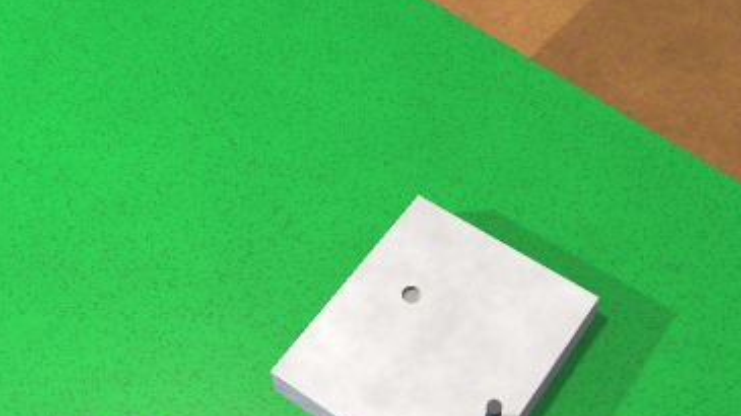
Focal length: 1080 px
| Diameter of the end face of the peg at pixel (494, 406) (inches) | 0.3 |
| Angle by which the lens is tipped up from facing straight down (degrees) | 34 |
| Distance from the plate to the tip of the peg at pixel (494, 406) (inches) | 0.8 |
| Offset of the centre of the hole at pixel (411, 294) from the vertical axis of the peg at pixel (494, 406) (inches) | 3.5 |
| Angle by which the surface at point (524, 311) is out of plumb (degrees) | 90 |
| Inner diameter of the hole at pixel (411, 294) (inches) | 0.5 |
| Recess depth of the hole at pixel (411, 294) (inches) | 0.2 |
